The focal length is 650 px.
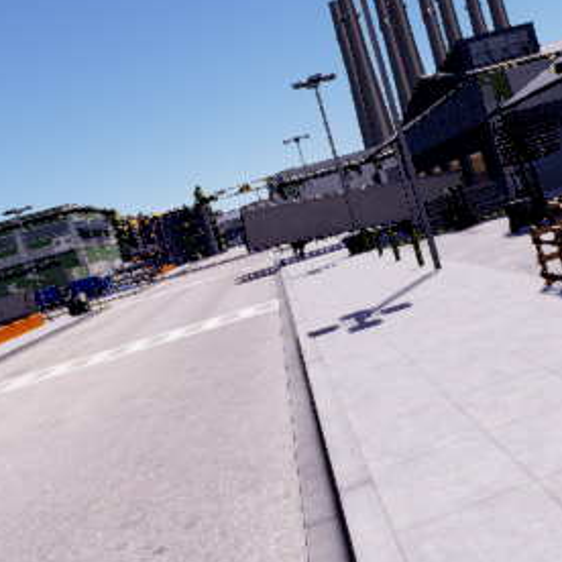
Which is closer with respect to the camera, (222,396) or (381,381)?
(381,381)

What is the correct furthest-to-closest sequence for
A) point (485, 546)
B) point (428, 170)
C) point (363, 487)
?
point (428, 170) > point (363, 487) > point (485, 546)

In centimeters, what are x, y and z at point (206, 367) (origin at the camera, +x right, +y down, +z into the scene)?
(-169, 205, 1688)

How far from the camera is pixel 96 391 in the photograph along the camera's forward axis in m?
18.4

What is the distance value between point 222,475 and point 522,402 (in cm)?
398

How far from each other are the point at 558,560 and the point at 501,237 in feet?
69.0

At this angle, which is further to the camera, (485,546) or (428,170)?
(428,170)

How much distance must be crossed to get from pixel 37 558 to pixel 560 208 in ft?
31.2

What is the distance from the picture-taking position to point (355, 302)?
1805 centimetres

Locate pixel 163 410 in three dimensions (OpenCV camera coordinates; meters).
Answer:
(-2.18, 2.48, 13.70)

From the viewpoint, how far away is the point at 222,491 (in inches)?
327

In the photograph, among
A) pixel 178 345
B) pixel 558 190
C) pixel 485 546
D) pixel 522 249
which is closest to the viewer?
pixel 485 546

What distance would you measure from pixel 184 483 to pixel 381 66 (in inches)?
552

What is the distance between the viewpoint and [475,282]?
15.3 m

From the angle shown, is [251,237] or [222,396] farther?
[251,237]

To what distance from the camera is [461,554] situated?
4.72m

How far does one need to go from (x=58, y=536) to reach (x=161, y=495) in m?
1.24

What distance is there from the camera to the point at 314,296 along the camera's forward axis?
874 inches

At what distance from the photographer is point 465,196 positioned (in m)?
34.7

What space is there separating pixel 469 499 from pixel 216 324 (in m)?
19.8

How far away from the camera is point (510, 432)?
6.40 m

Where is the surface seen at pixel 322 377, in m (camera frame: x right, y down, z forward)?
(0.76, 1.54, 10.91)

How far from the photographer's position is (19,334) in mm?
52796
